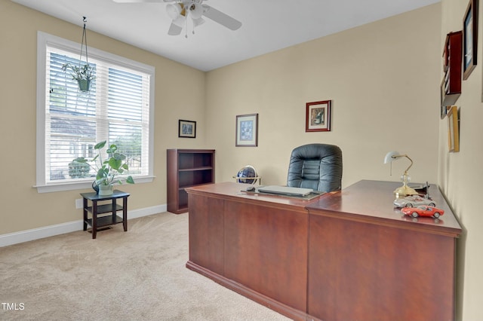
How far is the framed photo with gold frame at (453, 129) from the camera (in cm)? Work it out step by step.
Edge pixels: (452, 105), (454, 152)
Real size ~ 26.9 cm
Size in the image = sqrt((454 - 452)**2 + (152 - 105)**2) = 47 px
Focal length ~ 250 px
Distance from the camera = focal length * real size / size in the image = 250 * 26.9 / 47 = 143.1 cm
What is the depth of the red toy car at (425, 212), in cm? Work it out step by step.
Edge pixels: (400, 211), (444, 212)
Real size ~ 21.3 cm
Size in the image = sqrt((444 - 400)**2 + (212 - 211)**2) = 44 px
Distance from the camera = focal length * real size / size in the image = 250 * 21.3 / 44 = 121.0 cm
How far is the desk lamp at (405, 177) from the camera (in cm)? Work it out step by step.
Edge pixels: (395, 151), (402, 197)
Real size ~ 34.7 cm
Size in the image = sqrt((402 - 395)**2 + (197 - 151)**2) = 47 px
Distance from the camera = focal length * real size / size in the image = 250 * 34.7 / 47 = 184.6 cm
